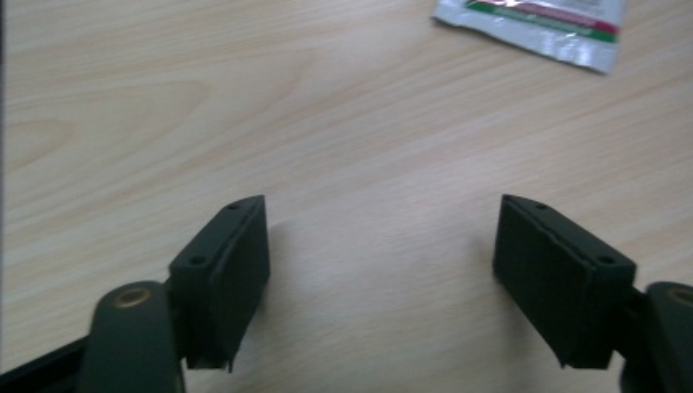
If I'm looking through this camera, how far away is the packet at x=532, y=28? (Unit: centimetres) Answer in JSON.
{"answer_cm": 14}

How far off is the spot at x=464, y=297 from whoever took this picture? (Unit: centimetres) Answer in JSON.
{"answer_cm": 11}

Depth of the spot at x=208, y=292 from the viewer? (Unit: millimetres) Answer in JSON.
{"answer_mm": 62}

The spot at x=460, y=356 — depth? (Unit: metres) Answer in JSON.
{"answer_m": 0.10}

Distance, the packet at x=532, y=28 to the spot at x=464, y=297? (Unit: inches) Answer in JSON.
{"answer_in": 4}

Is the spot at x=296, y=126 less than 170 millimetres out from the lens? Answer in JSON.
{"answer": true}

